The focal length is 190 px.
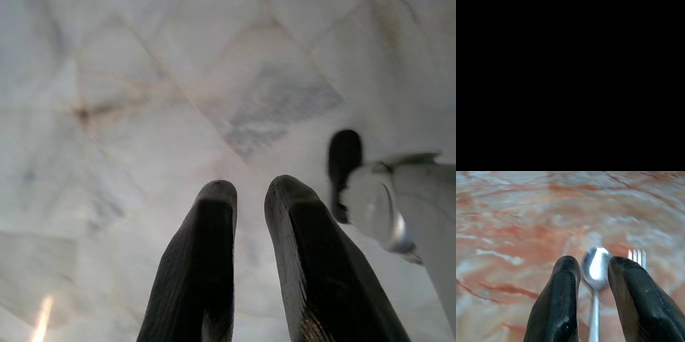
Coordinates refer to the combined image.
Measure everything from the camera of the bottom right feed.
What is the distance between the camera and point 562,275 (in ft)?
0.25

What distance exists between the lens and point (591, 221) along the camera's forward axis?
0.33 metres

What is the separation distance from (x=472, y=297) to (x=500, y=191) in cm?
32.6

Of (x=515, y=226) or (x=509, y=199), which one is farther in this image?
(x=509, y=199)

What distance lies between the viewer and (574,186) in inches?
18.92

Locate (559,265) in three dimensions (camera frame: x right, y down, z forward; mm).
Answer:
(-6, 4, 91)

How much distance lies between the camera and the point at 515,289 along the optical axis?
0.21 metres

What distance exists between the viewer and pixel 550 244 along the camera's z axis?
0.902ft

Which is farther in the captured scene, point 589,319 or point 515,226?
point 515,226

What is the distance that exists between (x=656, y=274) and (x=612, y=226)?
0.12 m

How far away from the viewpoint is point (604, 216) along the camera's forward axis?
1.148 feet

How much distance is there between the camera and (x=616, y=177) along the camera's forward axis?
22.19 inches

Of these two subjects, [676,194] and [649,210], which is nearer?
[649,210]

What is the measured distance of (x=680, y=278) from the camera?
22.7 cm

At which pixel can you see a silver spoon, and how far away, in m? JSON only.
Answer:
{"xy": [595, 267], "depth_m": 0.212}

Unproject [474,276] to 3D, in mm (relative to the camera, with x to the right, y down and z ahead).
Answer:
(-115, 24, 222)

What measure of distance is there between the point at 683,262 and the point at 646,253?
0.05 m

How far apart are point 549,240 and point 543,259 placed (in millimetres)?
47
